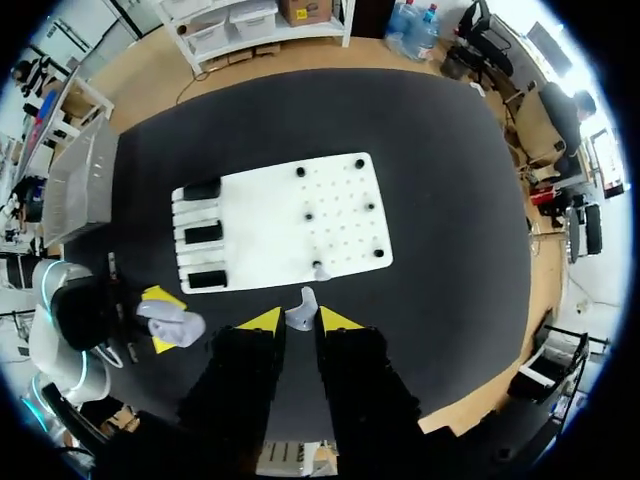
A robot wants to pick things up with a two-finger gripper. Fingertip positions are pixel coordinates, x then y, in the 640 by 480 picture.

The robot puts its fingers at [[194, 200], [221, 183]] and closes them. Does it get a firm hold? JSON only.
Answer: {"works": false, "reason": "too_narrow"}

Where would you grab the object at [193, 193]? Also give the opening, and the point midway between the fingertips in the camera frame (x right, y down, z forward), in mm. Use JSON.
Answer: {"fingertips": [[207, 176], [207, 208]], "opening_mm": 46, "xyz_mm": [-137, -56, 264]}

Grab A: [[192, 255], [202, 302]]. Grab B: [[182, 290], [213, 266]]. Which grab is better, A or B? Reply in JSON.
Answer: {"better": "A", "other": "slips"}

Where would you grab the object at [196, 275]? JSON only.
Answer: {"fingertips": [[210, 262], [213, 293]]}

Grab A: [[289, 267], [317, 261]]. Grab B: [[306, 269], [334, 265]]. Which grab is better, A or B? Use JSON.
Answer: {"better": "B", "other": "finger_hits_object"}

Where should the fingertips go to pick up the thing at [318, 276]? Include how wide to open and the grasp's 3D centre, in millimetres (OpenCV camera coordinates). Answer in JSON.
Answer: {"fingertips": [[305, 275], [335, 266]], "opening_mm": 38, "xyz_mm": [16, 46, 257]}

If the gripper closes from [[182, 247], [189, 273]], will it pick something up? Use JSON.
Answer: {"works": false, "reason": "misses"}

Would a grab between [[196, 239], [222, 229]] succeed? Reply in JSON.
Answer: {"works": false, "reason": "too_narrow"}

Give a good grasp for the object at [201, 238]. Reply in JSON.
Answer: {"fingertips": [[206, 218], [211, 250]]}

